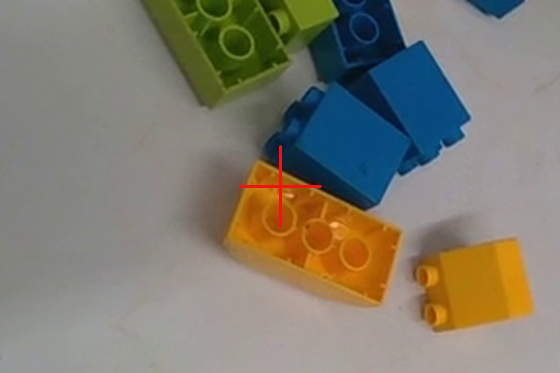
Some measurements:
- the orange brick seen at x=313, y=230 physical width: 1.3 inches
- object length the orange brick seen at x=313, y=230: 2.5 inches
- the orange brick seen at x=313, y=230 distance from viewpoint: 10.9 inches
